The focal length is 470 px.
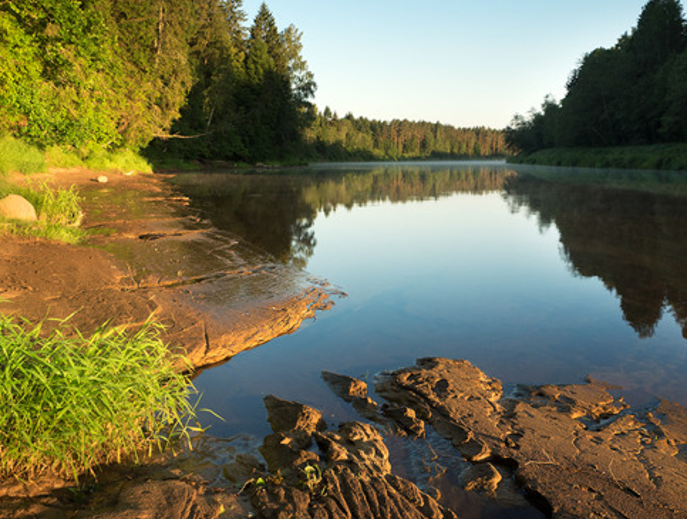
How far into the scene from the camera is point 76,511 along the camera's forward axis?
96.9 inches

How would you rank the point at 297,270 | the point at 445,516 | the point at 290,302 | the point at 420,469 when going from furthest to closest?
the point at 297,270 > the point at 290,302 > the point at 420,469 > the point at 445,516

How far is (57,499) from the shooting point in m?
2.55

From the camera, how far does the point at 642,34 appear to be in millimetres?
70994

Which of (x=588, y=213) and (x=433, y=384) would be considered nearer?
(x=433, y=384)

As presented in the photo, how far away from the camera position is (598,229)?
15.6 metres

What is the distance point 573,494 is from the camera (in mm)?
3297

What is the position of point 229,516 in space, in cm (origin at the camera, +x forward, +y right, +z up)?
(266, -68, -151)

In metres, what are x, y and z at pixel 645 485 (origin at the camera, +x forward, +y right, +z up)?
(3.41, 2.02, -1.54)

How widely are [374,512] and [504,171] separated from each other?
74.5 m

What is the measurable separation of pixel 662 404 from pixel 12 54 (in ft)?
48.5

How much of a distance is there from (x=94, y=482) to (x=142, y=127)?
3172 cm

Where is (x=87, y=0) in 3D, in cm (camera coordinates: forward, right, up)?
(2100, -1222, 1232)

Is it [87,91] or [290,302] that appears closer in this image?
[290,302]

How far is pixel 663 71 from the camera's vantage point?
198 ft

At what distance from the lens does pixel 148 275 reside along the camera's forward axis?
7.27 meters

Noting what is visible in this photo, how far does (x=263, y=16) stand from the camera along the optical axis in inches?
2449

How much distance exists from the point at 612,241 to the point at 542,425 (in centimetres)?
1111

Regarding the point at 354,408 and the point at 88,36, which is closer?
the point at 354,408

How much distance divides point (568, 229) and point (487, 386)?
40.8ft

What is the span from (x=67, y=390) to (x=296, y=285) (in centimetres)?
540

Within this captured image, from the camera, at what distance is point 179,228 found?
1186cm

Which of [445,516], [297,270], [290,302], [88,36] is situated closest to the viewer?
[445,516]
